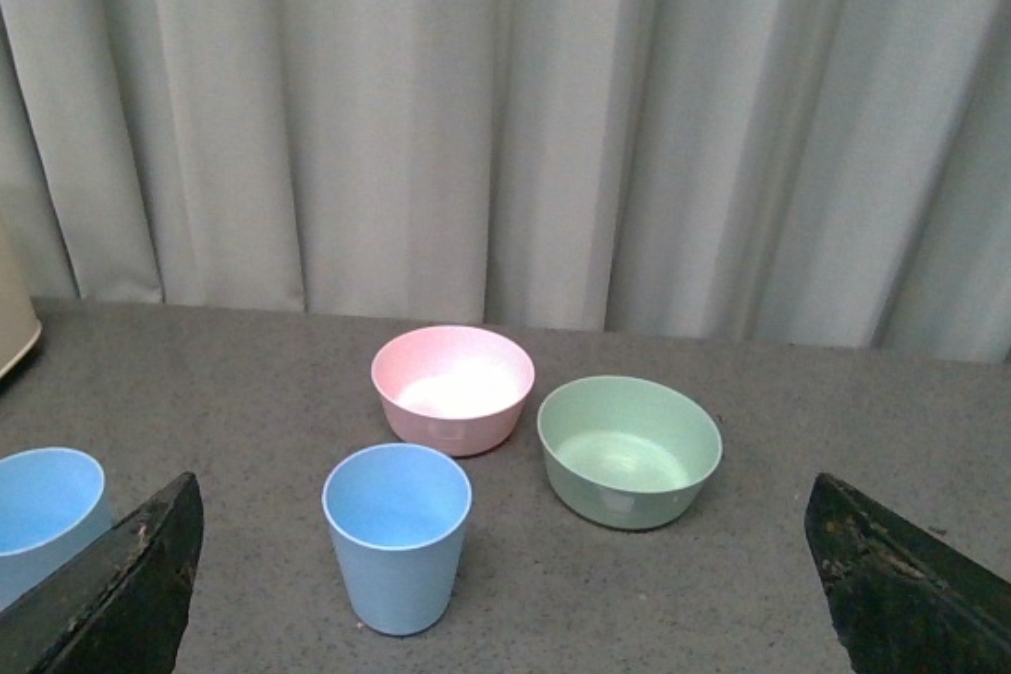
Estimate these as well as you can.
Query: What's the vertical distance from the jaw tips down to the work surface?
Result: 11.0 inches.
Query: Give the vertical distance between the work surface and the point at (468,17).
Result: 10.6 inches.
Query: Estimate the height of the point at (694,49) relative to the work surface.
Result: 9.6 inches.
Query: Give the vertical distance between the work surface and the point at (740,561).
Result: 0.0 inches.
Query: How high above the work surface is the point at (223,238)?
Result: 3.1 inches.
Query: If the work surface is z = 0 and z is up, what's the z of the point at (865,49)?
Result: 9.8 inches.
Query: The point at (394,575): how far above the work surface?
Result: 2.4 inches.
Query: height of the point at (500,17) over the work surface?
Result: 10.5 inches.
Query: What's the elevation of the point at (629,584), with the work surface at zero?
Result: 0.0 inches.
